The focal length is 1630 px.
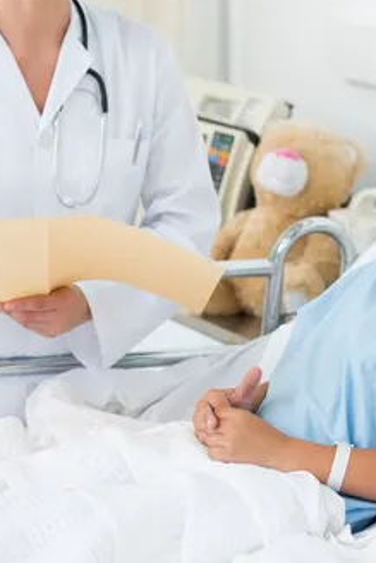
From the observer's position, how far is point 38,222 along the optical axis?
6.62ft

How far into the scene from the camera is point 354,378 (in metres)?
2.04

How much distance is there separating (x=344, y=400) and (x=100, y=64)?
2.28 ft

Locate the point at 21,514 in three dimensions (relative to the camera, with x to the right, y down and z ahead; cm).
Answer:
(-19, 26, 187)

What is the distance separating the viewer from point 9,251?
6.79 ft

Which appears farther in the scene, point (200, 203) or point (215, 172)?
point (215, 172)

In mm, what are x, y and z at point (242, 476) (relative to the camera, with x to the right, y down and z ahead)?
(63, 222, 1873)

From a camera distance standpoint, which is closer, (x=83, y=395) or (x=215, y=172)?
(x=83, y=395)

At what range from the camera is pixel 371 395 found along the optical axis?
203 cm

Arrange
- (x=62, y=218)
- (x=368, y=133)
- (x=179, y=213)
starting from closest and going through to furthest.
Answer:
1. (x=62, y=218)
2. (x=179, y=213)
3. (x=368, y=133)

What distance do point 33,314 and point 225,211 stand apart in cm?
125

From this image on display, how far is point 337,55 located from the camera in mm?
3492

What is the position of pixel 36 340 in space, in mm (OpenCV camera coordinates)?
(-221, 86, 2403)

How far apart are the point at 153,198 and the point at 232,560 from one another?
2.78ft

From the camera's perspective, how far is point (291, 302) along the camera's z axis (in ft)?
10.5

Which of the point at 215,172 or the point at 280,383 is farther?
the point at 215,172

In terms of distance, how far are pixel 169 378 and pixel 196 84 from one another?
141cm

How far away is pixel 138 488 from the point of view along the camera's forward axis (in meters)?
1.87

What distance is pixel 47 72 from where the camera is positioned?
2.41 m

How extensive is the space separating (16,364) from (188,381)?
248 mm

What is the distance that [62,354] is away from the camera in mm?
2378

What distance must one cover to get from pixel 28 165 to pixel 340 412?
0.63 metres

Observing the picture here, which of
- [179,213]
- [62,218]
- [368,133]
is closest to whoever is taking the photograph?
[62,218]
